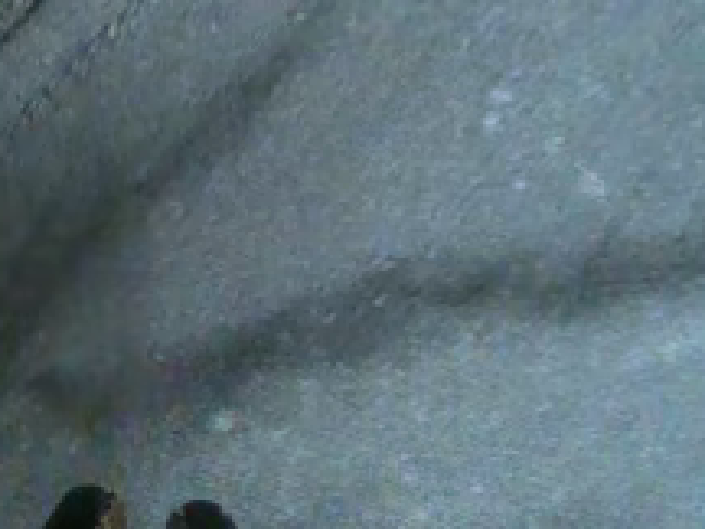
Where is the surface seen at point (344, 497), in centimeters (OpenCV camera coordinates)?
(-0.2, 2.8, 13.5)

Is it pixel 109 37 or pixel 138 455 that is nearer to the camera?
pixel 109 37

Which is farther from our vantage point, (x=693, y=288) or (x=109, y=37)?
(x=693, y=288)

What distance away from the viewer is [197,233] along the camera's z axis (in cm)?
11.1

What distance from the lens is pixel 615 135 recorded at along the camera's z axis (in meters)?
0.128

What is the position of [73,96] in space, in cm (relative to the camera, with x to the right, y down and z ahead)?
(-2.7, -1.6, 9.9)

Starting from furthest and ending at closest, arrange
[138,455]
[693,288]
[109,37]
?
[693,288] → [138,455] → [109,37]

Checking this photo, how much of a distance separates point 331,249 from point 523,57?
0.096 ft

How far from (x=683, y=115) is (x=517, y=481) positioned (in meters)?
0.051

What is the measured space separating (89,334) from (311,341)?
0.085 feet

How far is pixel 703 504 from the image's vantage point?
0.164 metres

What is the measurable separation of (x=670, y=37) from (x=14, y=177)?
7.4 centimetres

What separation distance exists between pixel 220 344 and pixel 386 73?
0.113 feet

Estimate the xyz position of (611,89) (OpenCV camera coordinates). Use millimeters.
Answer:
(28, -20, 125)

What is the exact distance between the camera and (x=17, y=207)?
0.102m

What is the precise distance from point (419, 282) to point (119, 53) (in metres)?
0.045

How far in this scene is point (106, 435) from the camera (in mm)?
117

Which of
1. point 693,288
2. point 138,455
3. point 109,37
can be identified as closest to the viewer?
point 109,37

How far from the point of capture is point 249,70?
0.105 m

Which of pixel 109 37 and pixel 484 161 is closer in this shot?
pixel 109 37

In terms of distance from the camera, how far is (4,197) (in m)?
0.101

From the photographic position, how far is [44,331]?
10.8cm

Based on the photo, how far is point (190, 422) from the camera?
0.121 m
